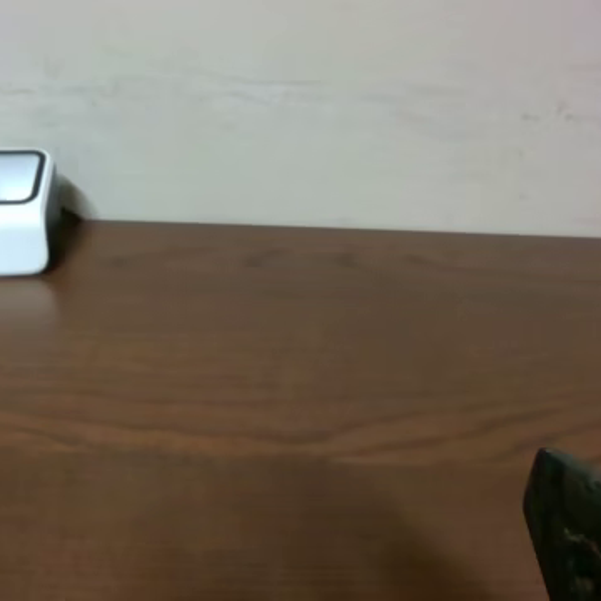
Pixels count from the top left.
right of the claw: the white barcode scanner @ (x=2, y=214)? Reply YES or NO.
NO
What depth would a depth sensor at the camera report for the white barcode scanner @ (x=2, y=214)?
Looks like 47.2 centimeters.
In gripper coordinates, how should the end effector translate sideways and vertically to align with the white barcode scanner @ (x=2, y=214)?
It's 21.7 centimeters left and 5.8 centimeters down.
